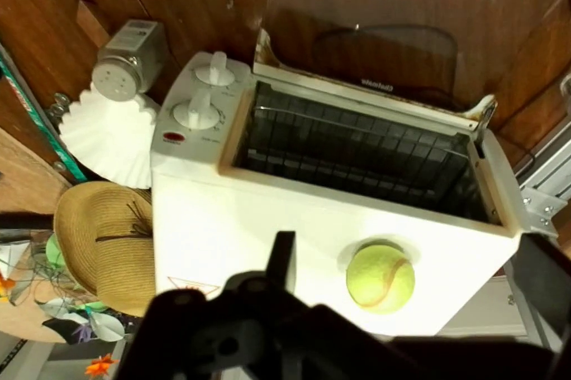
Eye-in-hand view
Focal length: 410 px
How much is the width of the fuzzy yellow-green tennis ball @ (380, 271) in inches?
2.4
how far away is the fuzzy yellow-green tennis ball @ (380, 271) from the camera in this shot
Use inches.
14.0
